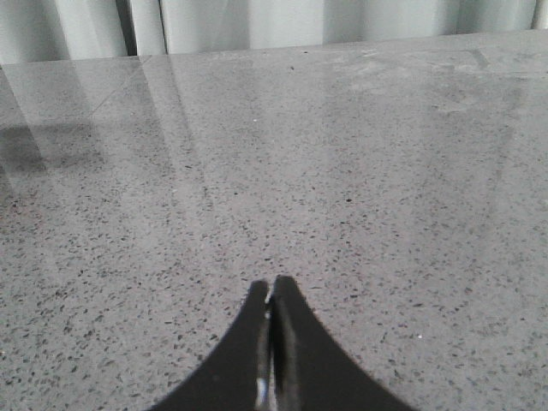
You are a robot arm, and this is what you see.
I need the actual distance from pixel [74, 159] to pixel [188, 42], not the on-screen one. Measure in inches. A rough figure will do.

13

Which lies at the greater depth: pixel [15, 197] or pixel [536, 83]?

pixel [536, 83]

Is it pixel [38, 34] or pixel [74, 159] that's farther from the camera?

pixel [38, 34]

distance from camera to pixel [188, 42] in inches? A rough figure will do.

24

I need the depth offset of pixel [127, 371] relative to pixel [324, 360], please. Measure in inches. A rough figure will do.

4

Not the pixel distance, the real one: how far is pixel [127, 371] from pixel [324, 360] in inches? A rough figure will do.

5

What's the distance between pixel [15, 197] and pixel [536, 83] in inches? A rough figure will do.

18

